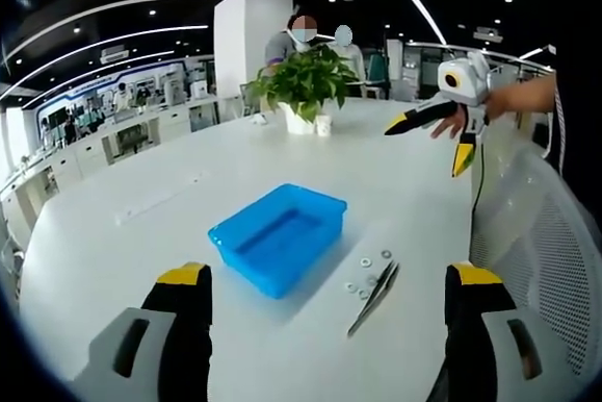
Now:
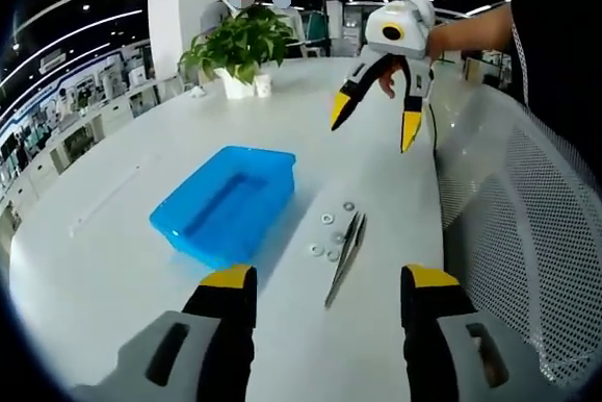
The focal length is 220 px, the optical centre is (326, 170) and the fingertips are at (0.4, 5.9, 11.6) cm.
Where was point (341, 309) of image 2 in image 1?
[363, 339]
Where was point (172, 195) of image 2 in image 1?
[231, 217]
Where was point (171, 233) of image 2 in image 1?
[224, 249]
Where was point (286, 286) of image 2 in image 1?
[319, 315]
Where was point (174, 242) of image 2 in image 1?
[225, 256]
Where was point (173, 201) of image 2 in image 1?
[231, 223]
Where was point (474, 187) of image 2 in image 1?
[503, 247]
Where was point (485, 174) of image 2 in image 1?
[513, 236]
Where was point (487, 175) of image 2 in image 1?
[515, 237]
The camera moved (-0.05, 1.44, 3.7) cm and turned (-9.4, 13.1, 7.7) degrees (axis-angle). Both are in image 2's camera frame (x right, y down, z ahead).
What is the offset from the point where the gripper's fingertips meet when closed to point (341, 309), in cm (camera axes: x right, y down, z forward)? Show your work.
Same point in image 1: (363, 339)
Lens distortion: too large to triangulate
Depth ≈ 16.5 cm
Right of the camera ≈ 1.3 cm
Down from the camera ≈ 12.3 cm
Offset = (right, down, depth) − fingertips = (1.3, 12.3, 16.5) − (0.4, 5.9, 11.6) = (0.9, 6.4, 4.9) cm
Is that point where the fingertips would close? no
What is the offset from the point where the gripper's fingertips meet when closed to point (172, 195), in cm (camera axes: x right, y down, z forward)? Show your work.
Same point in image 1: (231, 217)
Lens distortion: too large to triangulate
Depth ≈ 21.4 cm
Right of the camera ≈ -18.5 cm
Down from the camera ≈ 3.0 cm
Offset = (right, down, depth) − fingertips = (-18.5, 3.0, 21.4) − (0.4, 5.9, 11.6) = (-18.9, -2.9, 9.8) cm
Is that point where the fingertips would close? no
